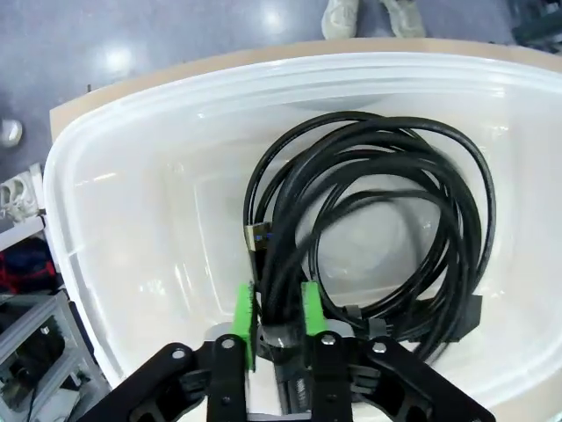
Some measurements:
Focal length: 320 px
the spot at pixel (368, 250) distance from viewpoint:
10 inches
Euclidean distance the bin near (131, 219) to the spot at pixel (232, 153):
3 inches
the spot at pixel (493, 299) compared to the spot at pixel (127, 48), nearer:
the spot at pixel (493, 299)
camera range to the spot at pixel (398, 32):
37 inches
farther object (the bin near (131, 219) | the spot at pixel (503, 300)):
the spot at pixel (503, 300)
